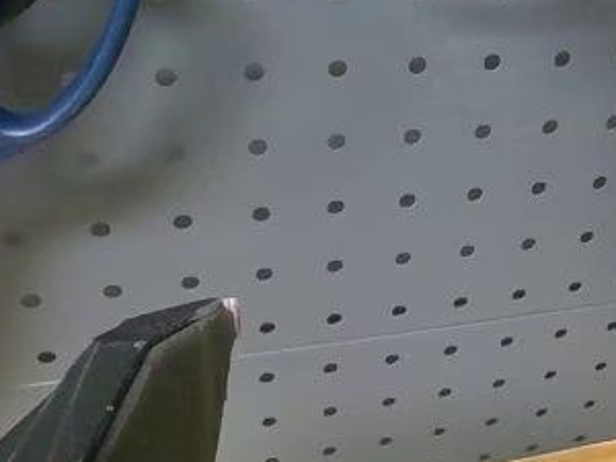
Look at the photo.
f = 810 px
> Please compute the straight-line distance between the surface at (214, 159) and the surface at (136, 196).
2.6 cm
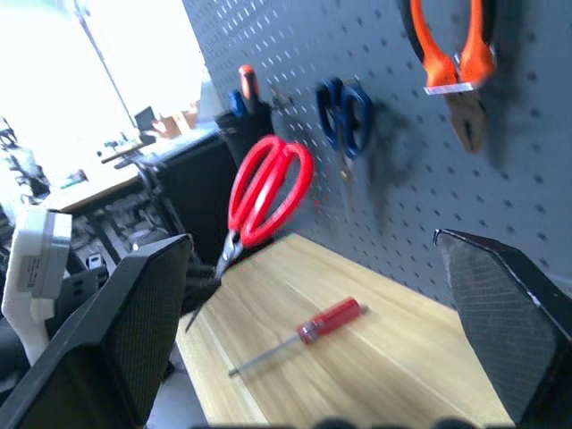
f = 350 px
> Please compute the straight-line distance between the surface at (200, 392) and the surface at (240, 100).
38.4 cm
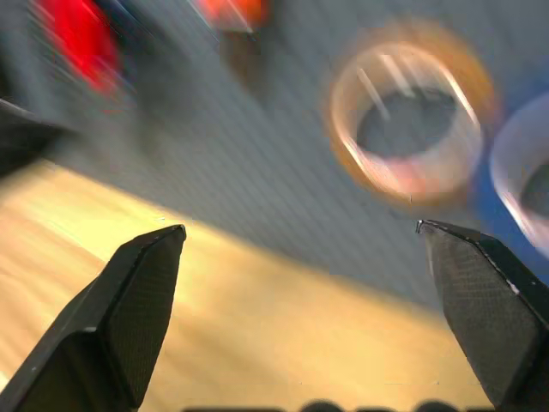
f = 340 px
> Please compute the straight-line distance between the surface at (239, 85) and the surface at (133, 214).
28.9 cm
